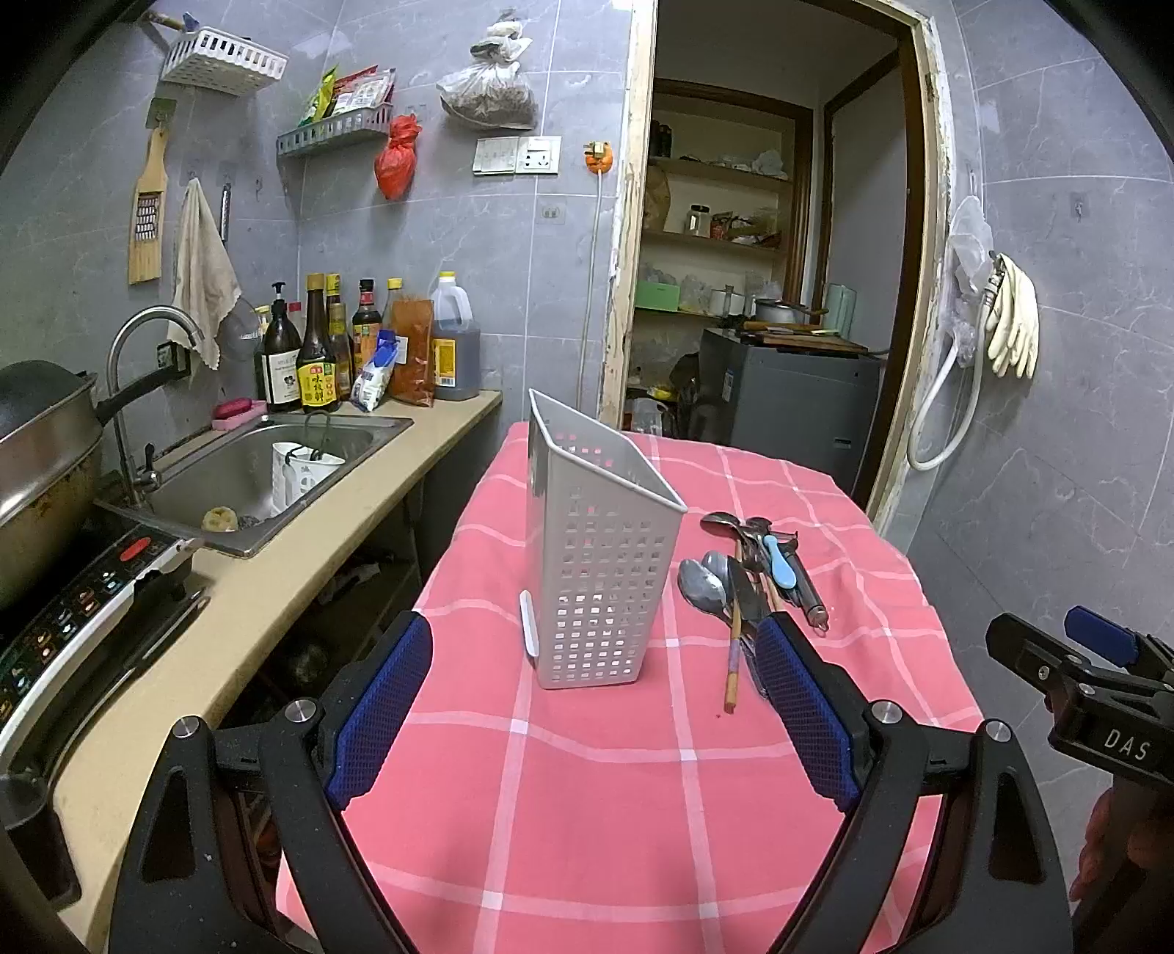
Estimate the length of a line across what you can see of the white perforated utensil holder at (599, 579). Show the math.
Physical span ≈ 17.9 cm
Opposite edges: (597, 687), (608, 426)
Apparent span = √((608 − 597)² + (687 − 426)²) = 261 px
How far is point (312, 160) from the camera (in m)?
0.67
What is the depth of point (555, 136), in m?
0.66
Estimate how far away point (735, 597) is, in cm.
36.6
